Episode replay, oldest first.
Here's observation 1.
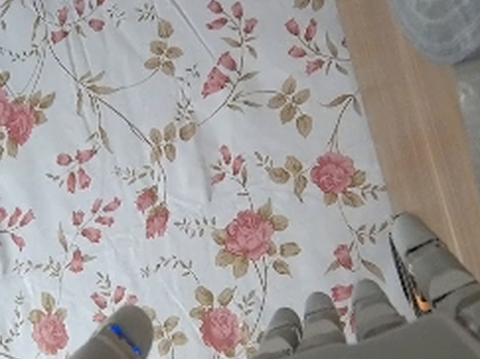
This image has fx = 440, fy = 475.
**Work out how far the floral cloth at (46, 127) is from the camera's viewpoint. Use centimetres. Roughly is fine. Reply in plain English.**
I'd estimate 58 centimetres.

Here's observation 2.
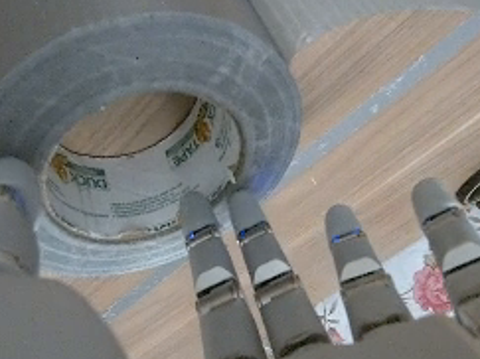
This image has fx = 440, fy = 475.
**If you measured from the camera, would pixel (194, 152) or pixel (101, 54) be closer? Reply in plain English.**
Pixel (101, 54), it seems.

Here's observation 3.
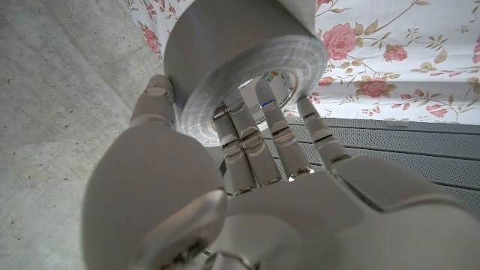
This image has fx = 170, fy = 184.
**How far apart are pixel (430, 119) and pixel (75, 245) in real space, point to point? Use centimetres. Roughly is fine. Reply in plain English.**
Best guess: 125 centimetres.

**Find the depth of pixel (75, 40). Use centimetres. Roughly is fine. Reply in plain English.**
It's about 63 centimetres away.

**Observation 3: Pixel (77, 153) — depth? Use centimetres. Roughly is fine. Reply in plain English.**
Looks like 65 centimetres.

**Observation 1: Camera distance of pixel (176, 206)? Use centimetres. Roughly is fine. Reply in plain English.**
Approximately 53 centimetres.

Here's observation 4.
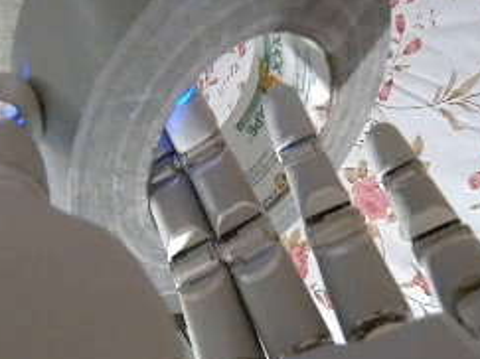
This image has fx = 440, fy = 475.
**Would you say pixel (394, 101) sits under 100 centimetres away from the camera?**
yes

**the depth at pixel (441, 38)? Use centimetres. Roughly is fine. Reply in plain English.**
That's 54 centimetres.

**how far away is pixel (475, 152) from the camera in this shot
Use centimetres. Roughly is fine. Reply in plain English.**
49 centimetres from the camera.

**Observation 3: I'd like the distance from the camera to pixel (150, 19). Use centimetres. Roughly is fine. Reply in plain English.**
It's 64 centimetres away.

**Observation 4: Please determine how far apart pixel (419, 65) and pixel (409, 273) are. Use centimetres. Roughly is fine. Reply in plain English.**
About 23 centimetres.

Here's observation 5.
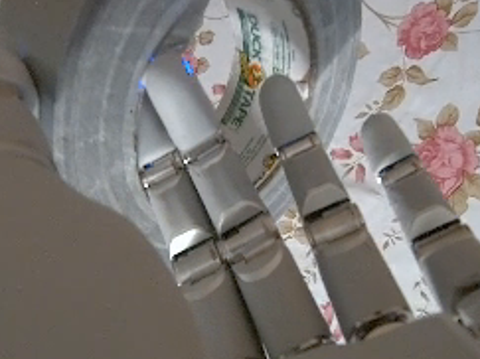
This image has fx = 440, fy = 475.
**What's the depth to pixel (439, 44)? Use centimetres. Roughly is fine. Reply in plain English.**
Its depth is about 43 centimetres.

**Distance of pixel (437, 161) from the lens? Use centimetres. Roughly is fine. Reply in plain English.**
It's 41 centimetres away.

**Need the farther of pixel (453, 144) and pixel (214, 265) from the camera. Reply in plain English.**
pixel (453, 144)

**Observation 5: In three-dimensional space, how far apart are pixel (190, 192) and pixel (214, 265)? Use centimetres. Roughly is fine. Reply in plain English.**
roughly 2 centimetres

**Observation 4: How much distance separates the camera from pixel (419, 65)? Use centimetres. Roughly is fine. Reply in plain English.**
The depth is 55 centimetres.

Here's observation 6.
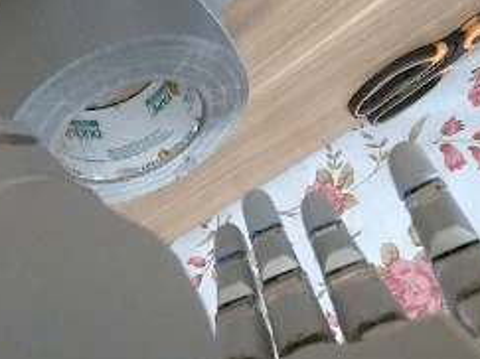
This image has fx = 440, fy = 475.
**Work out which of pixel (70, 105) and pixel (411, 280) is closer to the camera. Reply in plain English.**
Pixel (70, 105) is closer.

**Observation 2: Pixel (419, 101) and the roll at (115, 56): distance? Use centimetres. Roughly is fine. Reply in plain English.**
About 23 centimetres apart.

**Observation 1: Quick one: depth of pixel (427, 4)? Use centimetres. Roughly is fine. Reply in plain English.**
That's 18 centimetres.

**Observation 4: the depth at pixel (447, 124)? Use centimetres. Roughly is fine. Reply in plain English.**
Maybe 52 centimetres.

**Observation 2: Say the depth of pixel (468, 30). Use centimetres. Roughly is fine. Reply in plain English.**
Somewhere near 27 centimetres.

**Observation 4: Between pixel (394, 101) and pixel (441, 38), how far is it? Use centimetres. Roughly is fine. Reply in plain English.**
It's about 8 centimetres.

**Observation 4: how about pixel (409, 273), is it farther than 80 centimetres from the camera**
no

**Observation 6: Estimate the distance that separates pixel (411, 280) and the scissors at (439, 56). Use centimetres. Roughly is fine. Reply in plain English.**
Roughly 18 centimetres in a straight line.

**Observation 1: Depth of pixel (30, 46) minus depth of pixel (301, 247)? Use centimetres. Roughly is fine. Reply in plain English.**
10 centimetres more distance.

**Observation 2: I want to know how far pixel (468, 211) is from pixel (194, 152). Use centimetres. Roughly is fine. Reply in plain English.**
Around 38 centimetres.

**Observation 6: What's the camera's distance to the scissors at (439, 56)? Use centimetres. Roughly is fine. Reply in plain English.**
The scissors at (439, 56) sit about 39 centimetres away.

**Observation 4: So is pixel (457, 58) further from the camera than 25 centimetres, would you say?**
yes

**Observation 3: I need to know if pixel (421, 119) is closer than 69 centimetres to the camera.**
yes

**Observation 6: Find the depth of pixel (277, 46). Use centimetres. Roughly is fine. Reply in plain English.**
Estimated at 31 centimetres.

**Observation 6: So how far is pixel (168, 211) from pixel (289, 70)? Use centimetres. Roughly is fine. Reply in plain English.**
Estimated: 19 centimetres.

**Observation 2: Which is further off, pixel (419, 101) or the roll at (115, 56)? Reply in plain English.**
Pixel (419, 101) is deeper.

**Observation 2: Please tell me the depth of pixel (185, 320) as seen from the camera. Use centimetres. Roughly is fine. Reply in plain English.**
Looks like 43 centimetres.

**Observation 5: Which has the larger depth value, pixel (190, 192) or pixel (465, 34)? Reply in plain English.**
Pixel (465, 34) is the more distant one.

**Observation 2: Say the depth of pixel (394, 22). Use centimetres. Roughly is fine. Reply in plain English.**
24 centimetres from the camera.

